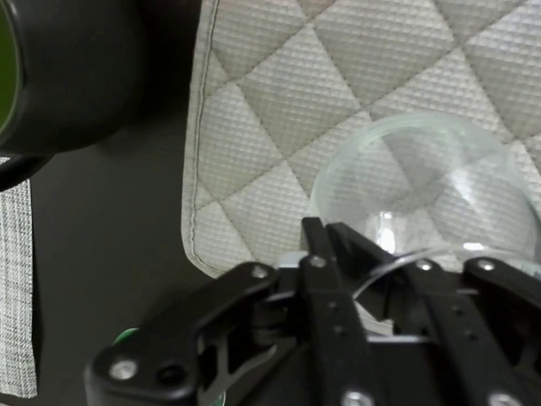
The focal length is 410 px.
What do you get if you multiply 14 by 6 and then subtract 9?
You get 75, because 14 times 6 is 84 and 84 minus 9 is 75.
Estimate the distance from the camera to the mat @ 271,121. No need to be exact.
243 millimetres
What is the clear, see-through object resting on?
It is resting on a pale quilted mat.
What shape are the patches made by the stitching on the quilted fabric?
Diamond shapes
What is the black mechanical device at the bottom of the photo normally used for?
It is a gripper, used for grasping and holding objects.
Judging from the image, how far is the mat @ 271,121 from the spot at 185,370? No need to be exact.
179 millimetres
